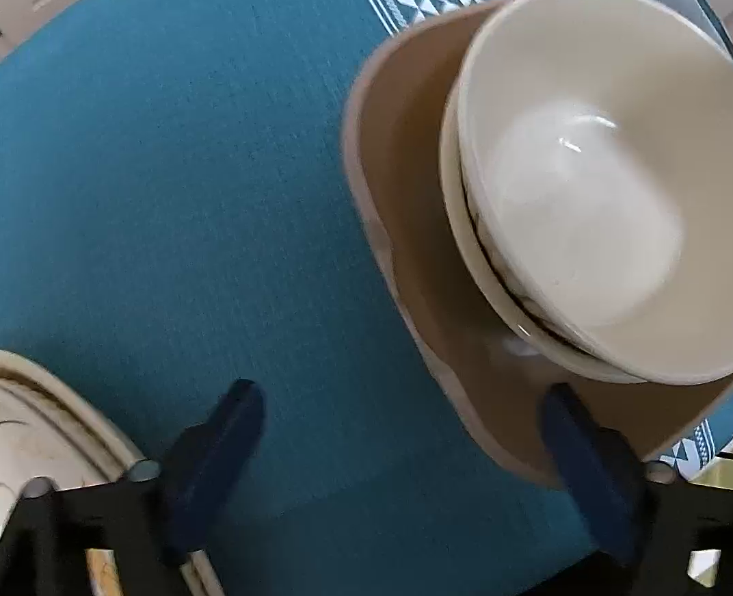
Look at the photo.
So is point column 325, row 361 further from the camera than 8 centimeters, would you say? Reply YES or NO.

YES

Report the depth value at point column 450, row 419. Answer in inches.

I'd estimate 6.6 inches.

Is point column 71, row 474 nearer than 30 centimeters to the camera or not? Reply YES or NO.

YES

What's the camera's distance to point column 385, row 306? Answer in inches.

6.6 inches, roughly.

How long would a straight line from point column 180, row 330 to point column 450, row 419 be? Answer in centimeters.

Best guess: 11.9 centimeters.

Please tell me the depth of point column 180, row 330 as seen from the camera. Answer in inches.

Maybe 6.6 inches.

